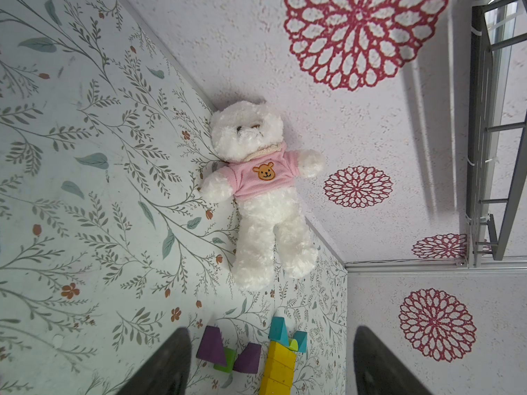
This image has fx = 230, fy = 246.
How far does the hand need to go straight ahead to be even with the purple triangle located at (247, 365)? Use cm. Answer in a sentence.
Projected onto the approach axis, the distance from the fingertips to the purple triangle located at (247, 365) comes to 16.5 cm.
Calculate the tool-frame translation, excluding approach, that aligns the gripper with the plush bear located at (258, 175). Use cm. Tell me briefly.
Move 3.1 cm to the left and 4.7 cm down.
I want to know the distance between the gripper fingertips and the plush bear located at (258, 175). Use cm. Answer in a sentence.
Right now, the plush bear is 31.9 cm from the gripper tips.
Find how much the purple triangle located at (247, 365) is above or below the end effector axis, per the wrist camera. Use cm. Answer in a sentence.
In the wrist view, the vertical jog that puts the tool tip in line with the purple triangle located at (247, 365) is 29.7 cm down.
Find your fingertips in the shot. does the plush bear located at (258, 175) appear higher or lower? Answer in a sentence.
The plush bear located at (258, 175) is higher in the shot.
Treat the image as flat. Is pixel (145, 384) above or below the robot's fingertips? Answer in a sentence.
In the image, pixel (145, 384) is below the robot's fingertips.
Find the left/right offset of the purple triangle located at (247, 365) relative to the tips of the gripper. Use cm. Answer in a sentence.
The arm's lateral step to align the jaws with the purple triangle located at (247, 365) is 4.7 cm to the left.
